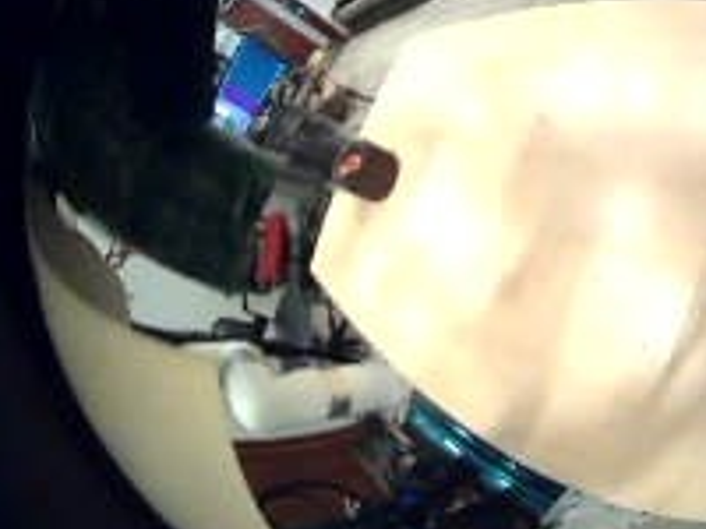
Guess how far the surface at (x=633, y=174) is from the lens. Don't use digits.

one hundred sixty-six millimetres

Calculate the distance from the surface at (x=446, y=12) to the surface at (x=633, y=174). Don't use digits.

two thousand five hundred fifty-four millimetres

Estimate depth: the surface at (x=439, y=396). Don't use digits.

four hundred sixteen millimetres

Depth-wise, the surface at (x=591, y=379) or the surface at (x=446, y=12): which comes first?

the surface at (x=591, y=379)

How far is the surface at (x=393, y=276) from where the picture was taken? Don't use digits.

five hundred twenty-three millimetres

